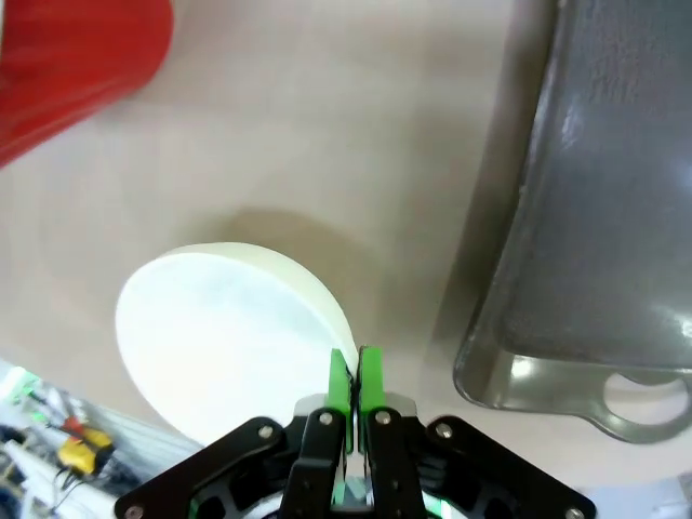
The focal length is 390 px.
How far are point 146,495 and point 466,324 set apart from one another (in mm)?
161

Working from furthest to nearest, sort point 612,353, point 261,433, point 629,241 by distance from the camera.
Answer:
point 612,353 → point 629,241 → point 261,433

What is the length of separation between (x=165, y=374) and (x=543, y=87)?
19.6 centimetres

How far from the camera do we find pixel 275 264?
0.142 metres

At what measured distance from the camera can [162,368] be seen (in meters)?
0.167

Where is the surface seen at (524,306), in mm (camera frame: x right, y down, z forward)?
(86, 19, 176)

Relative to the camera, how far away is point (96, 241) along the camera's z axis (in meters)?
0.195

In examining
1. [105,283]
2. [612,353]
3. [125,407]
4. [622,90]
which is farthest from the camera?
[125,407]

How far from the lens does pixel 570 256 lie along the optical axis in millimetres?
161

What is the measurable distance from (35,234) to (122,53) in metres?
0.166

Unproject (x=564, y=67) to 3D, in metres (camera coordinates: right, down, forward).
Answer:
(0.086, -0.079, 0.123)

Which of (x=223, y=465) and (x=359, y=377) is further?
(x=359, y=377)

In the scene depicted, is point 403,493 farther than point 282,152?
No

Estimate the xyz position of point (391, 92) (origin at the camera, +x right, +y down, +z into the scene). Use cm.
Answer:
(1.8, -6.9, 14.2)

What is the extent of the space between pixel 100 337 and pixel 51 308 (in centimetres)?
4.9

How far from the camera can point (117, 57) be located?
10.4cm

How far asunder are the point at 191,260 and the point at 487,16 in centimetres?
14.5

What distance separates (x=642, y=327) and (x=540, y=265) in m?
0.084

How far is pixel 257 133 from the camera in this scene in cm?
15.7

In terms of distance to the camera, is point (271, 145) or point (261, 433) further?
point (271, 145)

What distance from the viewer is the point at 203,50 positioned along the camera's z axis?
14.1 cm

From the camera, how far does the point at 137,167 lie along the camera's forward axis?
0.170 meters

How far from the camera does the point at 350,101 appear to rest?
146 millimetres
